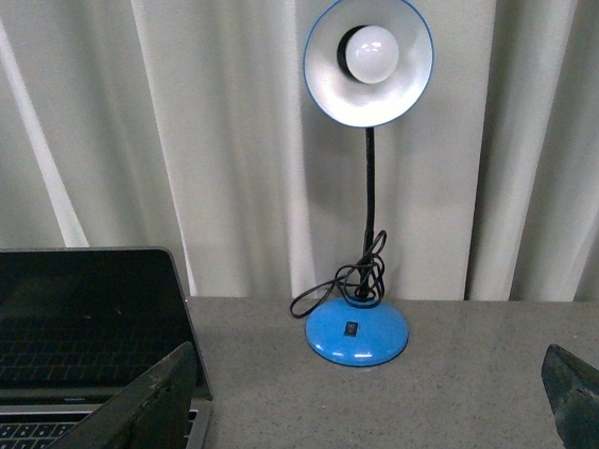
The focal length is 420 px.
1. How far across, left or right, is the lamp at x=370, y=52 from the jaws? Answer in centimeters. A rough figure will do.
3cm right
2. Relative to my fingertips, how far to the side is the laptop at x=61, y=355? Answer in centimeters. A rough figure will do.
28cm left
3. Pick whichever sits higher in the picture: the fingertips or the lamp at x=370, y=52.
the lamp at x=370, y=52
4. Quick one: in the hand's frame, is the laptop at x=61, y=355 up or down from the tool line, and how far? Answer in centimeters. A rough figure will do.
23cm down
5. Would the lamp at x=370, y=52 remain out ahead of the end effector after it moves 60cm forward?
no
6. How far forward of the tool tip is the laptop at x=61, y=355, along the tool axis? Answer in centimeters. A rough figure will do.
25cm
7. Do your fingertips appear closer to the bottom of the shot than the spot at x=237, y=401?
no
